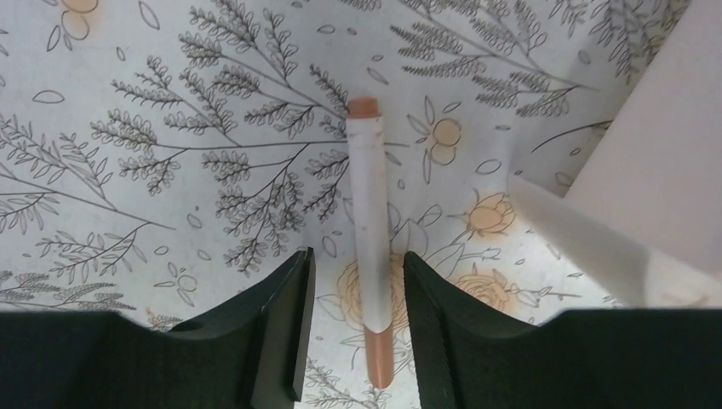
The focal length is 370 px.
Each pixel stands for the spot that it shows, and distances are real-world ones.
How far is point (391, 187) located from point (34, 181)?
144 millimetres

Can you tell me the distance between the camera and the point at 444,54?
13.0 cm

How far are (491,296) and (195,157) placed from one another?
135mm

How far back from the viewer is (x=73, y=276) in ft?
0.52

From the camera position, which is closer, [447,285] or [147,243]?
[447,285]

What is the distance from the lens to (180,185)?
0.478 ft

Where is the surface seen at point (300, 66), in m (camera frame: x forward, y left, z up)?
(0.132, 0.023, 0.051)

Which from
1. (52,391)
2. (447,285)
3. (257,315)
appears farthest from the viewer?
(447,285)

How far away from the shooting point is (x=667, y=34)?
127mm

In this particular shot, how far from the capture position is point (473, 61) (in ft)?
0.43

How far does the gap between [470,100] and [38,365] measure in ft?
0.44

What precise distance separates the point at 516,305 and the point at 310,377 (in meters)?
0.10

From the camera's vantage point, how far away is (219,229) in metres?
0.15

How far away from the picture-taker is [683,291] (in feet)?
0.24

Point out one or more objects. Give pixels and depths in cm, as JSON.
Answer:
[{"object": "white marker", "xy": [367, 213], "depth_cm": 14.4}]

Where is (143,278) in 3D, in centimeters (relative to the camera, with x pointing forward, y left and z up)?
(15.8, 9.5, -3.0)

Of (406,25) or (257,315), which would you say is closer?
(257,315)

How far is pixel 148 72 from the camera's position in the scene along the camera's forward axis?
0.437ft
